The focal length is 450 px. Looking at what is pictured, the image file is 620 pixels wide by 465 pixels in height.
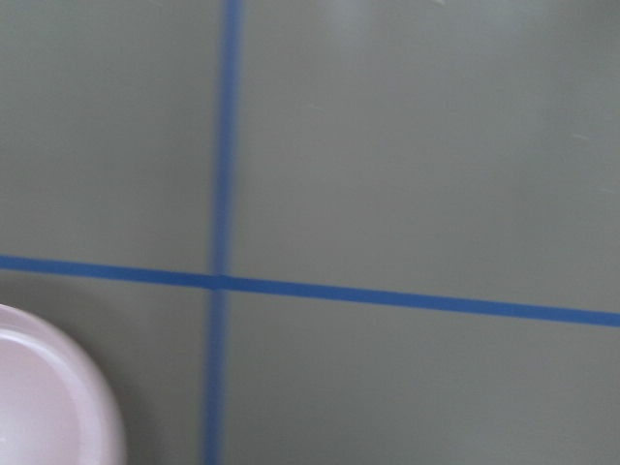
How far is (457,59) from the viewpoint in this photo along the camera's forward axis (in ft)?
1.110

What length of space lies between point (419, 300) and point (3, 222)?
0.317 metres

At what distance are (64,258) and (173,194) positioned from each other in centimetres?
9.4

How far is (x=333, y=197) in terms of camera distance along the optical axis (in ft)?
1.115

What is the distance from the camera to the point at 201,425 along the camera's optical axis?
0.325 meters

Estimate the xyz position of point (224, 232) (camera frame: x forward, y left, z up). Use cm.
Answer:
(33.4, 6.4, 0.2)

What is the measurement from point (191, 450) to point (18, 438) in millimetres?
123

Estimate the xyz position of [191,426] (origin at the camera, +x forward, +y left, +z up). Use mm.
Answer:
(325, 86, -139)

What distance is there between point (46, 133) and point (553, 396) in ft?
1.402

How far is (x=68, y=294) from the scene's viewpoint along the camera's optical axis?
0.331 metres

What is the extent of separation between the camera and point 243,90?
1.107 feet

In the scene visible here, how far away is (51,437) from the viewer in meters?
0.318

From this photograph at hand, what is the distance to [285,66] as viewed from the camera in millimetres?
337

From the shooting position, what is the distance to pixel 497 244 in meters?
0.338

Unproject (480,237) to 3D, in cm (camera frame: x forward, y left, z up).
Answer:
(33.8, -12.9, -0.3)

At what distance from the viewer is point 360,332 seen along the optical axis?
335 millimetres

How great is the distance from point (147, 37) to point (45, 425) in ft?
0.967

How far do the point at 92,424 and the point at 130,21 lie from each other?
299mm
